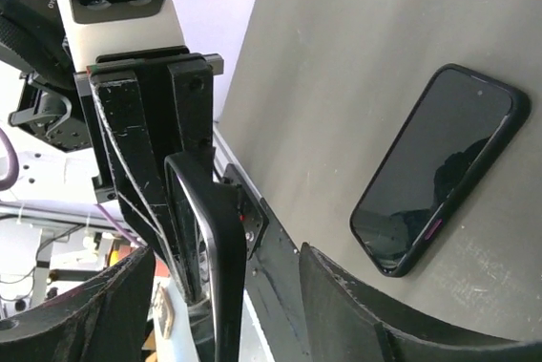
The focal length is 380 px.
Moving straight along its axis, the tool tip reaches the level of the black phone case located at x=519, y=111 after 3.8 inches.
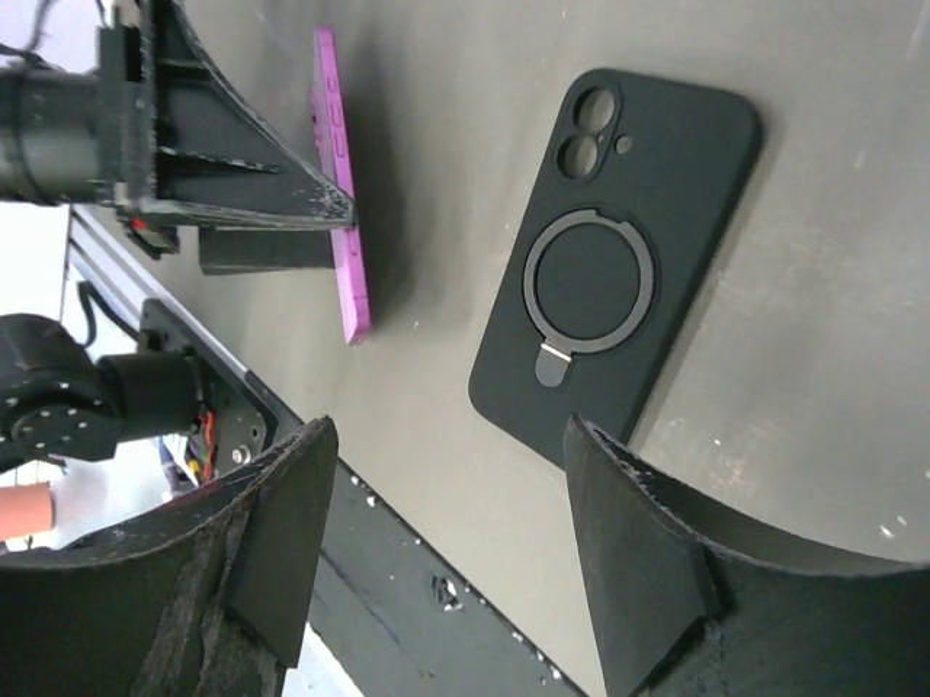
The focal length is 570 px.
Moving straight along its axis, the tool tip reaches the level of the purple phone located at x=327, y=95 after 6.8 inches.
